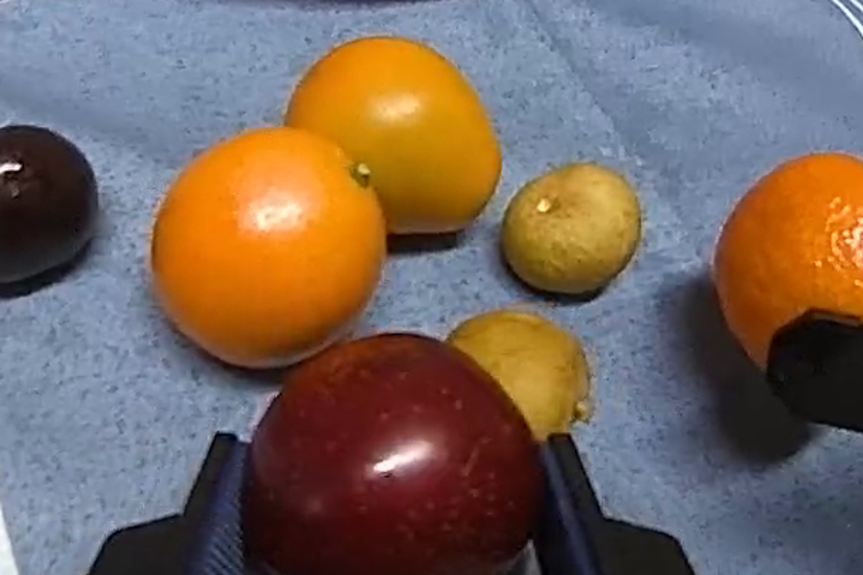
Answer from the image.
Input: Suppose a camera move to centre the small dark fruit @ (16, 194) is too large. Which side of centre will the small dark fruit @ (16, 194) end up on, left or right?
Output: right
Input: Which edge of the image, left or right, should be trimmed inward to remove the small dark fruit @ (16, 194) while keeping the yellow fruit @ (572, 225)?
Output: left
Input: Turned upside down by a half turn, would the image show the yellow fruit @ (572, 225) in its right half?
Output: no
